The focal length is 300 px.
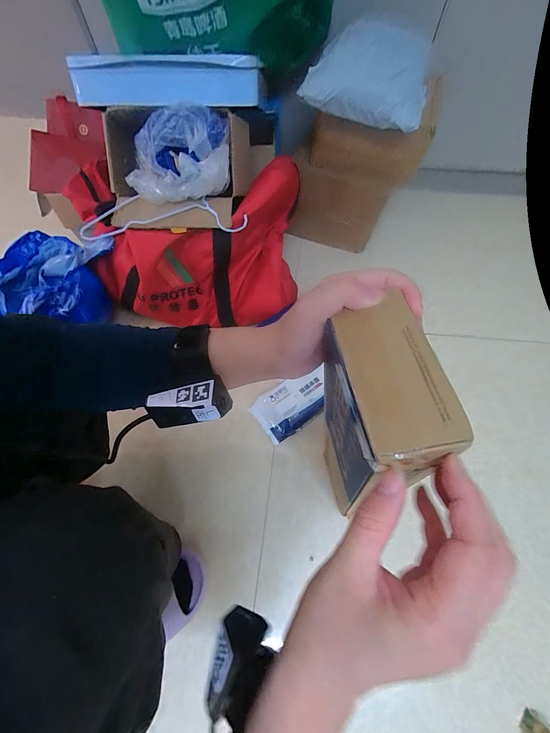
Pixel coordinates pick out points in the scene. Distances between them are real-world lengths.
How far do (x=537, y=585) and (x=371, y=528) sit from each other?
615mm

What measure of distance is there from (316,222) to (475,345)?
49.6 centimetres

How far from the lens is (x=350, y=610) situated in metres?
0.149

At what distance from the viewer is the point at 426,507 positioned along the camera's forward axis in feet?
0.672

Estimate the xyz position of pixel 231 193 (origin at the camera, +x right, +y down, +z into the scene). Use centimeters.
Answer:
(-8.3, -33.0, 56.8)

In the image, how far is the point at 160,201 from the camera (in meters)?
0.557

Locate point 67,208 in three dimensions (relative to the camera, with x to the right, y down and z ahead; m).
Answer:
(-0.545, -0.415, 0.780)

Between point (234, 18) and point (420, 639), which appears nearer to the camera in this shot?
point (420, 639)

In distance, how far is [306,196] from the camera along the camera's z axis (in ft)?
2.433

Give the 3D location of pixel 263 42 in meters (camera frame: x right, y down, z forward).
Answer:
(-0.021, -0.587, 0.538)

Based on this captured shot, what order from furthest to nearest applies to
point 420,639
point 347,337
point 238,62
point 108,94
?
point 108,94
point 238,62
point 347,337
point 420,639

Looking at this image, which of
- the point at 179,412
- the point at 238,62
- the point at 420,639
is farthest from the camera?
the point at 238,62

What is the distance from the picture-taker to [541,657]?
0.472 metres

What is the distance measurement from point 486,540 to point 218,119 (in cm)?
64.3

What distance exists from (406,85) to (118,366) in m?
0.624

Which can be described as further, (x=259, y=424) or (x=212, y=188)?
(x=259, y=424)

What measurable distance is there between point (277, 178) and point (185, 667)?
2.807 ft

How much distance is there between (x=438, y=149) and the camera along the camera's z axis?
786 millimetres

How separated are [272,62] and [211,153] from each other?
29.0 cm

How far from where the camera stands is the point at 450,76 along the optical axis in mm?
632

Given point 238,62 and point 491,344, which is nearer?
point 238,62

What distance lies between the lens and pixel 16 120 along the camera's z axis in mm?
1374

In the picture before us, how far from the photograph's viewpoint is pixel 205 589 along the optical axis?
52.6cm
